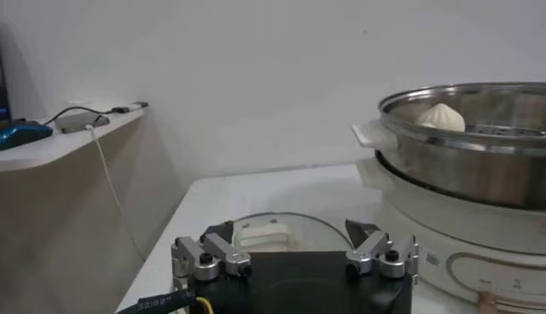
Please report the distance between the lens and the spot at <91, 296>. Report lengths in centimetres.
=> 96.7
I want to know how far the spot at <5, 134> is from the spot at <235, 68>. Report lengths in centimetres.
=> 44.8
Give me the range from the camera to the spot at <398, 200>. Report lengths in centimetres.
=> 37.3
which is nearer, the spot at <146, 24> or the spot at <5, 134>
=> spot at <5, 134>
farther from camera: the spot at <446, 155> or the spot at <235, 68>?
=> spot at <235, 68>
